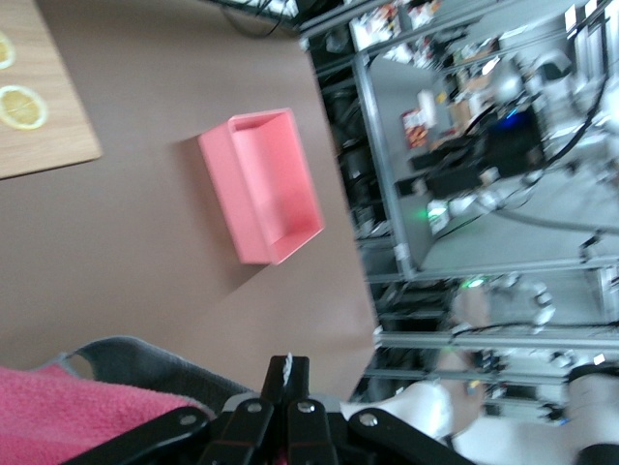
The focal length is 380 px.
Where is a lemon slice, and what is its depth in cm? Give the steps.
Pixel: (21, 108)
Edges: (24, 86), (24, 130)
Size in pixels = 130 - 86 = 44 px
True size: about 6.3 cm
Depth = focal length * true size / size in pixels = 380 * 6.3 / 44 = 54.4 cm
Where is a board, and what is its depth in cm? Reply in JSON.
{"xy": [48, 108], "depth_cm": 54.5}
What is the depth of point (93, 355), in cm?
43.1
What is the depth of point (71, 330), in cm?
54.7
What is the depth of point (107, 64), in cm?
65.6
